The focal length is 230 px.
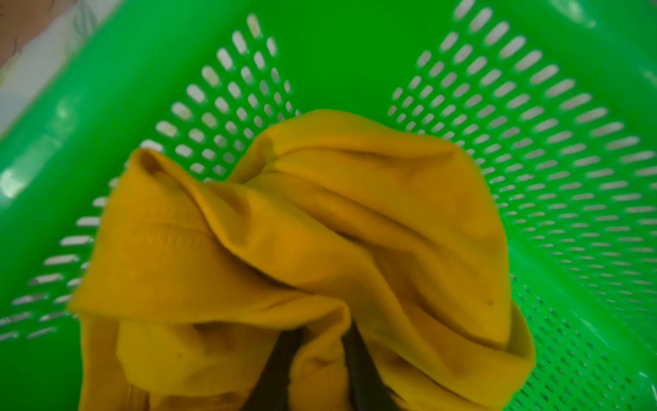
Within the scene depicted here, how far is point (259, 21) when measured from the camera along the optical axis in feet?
0.26

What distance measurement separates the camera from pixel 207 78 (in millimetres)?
80

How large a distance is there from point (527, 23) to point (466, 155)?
42mm

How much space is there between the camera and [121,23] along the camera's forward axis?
0.06 metres

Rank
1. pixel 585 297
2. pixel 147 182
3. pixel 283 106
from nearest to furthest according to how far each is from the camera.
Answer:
pixel 147 182
pixel 283 106
pixel 585 297

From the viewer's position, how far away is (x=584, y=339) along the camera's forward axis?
158mm

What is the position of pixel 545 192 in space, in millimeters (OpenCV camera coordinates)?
(115, -2, 117)

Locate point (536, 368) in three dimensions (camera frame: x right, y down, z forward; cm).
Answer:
(14.6, 10.8, 15.6)

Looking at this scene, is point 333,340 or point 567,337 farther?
point 567,337

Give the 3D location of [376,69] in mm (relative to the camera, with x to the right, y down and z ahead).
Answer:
(28, -58, 112)

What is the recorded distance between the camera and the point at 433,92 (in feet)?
0.37

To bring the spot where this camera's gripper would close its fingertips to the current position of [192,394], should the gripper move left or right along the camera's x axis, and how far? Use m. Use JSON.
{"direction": "left", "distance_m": 0.039}

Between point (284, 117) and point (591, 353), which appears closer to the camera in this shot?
point (284, 117)

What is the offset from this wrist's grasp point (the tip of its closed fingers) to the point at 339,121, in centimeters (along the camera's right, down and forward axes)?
(0.9, -8.1, 0.3)

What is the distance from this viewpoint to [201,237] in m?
0.07

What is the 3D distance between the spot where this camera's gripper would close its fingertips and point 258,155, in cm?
7.6

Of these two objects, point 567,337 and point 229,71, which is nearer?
point 229,71

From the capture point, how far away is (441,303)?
86mm

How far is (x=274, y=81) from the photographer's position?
104 millimetres

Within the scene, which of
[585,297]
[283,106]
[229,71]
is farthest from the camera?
[585,297]

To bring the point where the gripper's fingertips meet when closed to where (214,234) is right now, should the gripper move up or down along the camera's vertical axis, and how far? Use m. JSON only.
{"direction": "up", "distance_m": 0.041}

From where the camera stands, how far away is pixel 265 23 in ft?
0.27

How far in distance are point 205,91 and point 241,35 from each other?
2.2cm

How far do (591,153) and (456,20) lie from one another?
0.07m

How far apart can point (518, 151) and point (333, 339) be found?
0.383 ft

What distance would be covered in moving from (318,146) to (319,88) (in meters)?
0.04

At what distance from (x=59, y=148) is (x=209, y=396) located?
0.287ft
